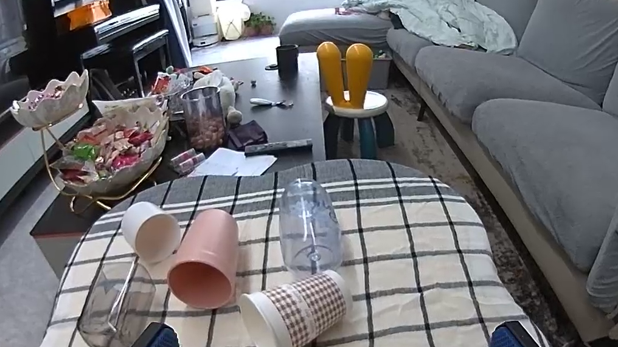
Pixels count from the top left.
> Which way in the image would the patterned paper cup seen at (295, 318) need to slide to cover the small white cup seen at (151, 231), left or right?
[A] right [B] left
B
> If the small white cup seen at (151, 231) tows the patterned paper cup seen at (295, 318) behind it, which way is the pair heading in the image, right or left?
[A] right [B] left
B
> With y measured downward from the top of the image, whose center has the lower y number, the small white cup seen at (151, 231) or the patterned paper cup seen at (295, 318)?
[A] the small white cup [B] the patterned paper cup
A
